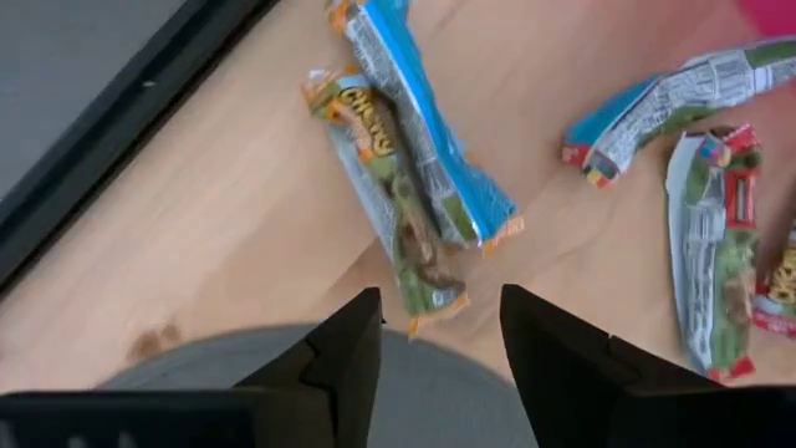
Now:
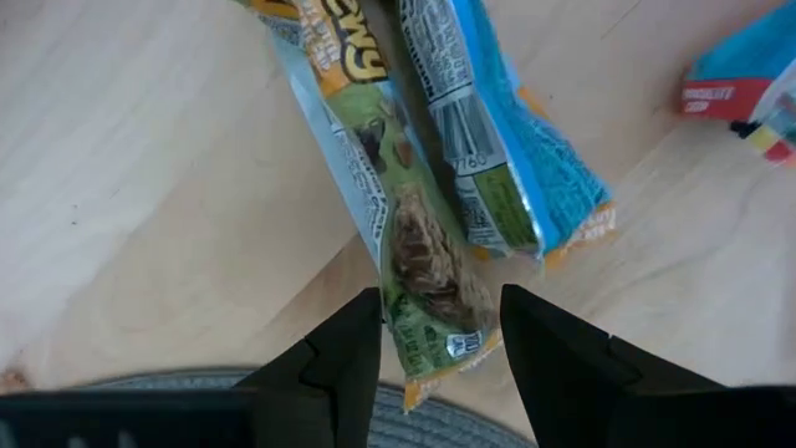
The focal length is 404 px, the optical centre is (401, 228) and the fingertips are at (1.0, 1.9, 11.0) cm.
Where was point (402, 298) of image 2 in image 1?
[405, 270]
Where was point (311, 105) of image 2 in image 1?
[350, 165]
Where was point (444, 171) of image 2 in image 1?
[425, 198]
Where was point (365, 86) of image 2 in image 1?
[383, 158]
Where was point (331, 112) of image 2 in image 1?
[363, 170]
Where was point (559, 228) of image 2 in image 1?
[487, 227]
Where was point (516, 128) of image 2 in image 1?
[461, 175]
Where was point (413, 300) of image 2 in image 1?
[411, 271]
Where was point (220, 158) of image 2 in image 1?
[296, 195]
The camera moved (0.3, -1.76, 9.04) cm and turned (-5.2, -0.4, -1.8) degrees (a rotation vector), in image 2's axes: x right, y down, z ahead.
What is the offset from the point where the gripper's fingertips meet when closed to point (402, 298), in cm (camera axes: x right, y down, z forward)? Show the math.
In image 1: (405, 270)
Lens distortion: small
With the camera's turn undone = (405, 270) rotated by (5.2, 0.4, 1.8) degrees = (407, 233)
Disparity in y = 233 − 298 = -65 px
Pixels from centre = 233 − 228 = 5 px
Depth = (focal length × move down − pixels from centre × move ahead) ÷ disparity = (404 × (-1.76) − 5 × 9.04) ÷ (-65) = (-711.04 − 45.2) ÷ (-65) = -756.24 ÷ (-65) = 11.6 cm
Right of the camera = (x − centre x) × depth ÷ focal length = (402 − 401) × 11.6 ÷ 404 = 0.0 cm
Down from the camera = (y − centre y) × depth ÷ focal length = (298 − 228) × 11.6 ÷ 404 = 2.0 cm
Offset = (right, down, depth) − fingertips = (0.0, 2.0, 11.6) − (1.0, 1.9, 11.0) = (-1.0, 0.1, 0.6) cm
If I closed now, would that point be between the fingertips? maybe
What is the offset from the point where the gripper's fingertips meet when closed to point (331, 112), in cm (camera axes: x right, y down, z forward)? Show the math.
In image 1: (363, 170)
Lens distortion: small
With the camera's turn undone = (363, 170) rotated by (5.2, 0.4, 1.8) degrees = (368, 131)
Disparity in x = 368 − 331 = 37 px
Pixels from centre = 368 − 401 = -33 px
Depth = (focal length × move right − pixels from centre × move ahead) ÷ disparity = (404 × 0.3 − (-33) × 9.04) ÷ 37 = (121.2 − (-298.32)) ÷ 37 = 419.52 ÷ 37 = 11.3 cm
Right of the camera = (x − centre x) × depth ÷ focal length = (331 − 401) × 11.3 ÷ 404 = -2.0 cm
Down from the camera = (y − centre y) × depth ÷ focal length = (112 − 228) × 11.3 ÷ 404 = -3.2 cm
Offset = (right, down, depth) − fingertips = (-2.0, -3.2, 11.3) − (1.0, 1.9, 11.0) = (-3.0, -5.1, 0.3) cm
If I closed now, would that point be between the fingertips? no
